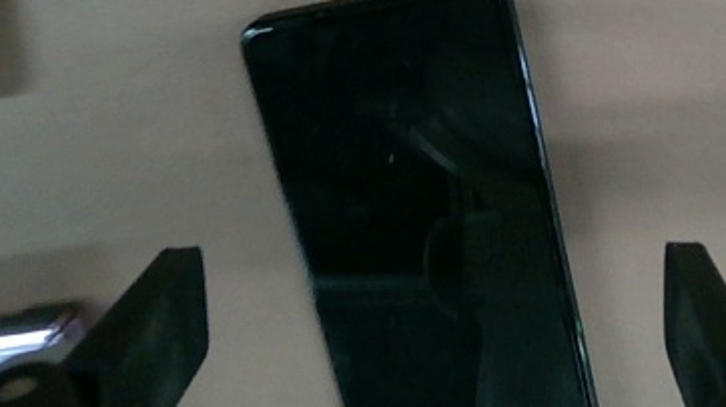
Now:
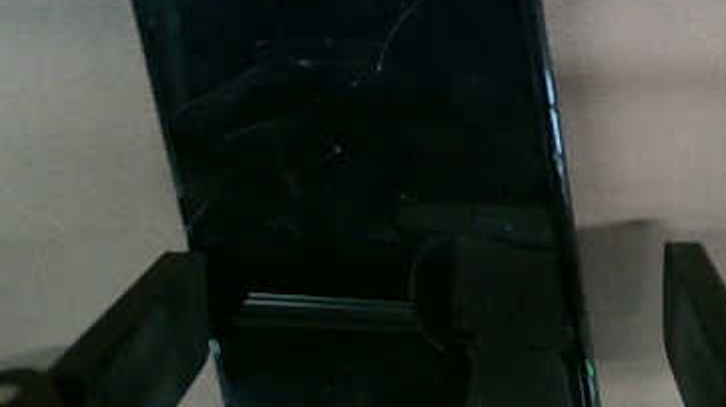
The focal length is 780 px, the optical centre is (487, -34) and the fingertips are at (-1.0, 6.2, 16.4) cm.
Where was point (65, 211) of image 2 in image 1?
[204, 205]
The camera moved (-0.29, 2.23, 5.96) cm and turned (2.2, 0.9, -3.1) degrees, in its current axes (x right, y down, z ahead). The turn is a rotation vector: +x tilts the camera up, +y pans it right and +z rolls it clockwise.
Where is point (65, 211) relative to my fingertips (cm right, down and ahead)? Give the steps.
Same point in image 1: (204, 205)
Lens distortion: small
Corrected for the turn = (204, 205) rotated by (-2.2, -0.9, 3.1) degrees = (173, 223)
Parallax in x = 173 − 65 = 108 px
Pixels from centre = 173 − 487 = -314 px
Depth = (focal length × move right − pixels from centre × move ahead) ÷ parallax = (780 × (-0.29) − (-314) × 5.96) ÷ 108 = (-226.2 − (-1871.44)) ÷ 108 = 1645.24 ÷ 108 = 15.2 cm
Right of the camera = (x − centre x) × depth ÷ focal length = (65 − 487) × 15.2 ÷ 780 = -8.2 cm
Down from the camera = (y − centre y) × depth ÷ focal length = (211 − (-34)) × 15.2 ÷ 780 = 4.8 cm
From the fingertips = (right, down, depth) − fingertips = (-8.2, 4.8, 15.2) − (-1.0, 6.2, 16.4) = (-7.2, -1.4, -1.2) cm
Would the fingertips close on that exact spot? no
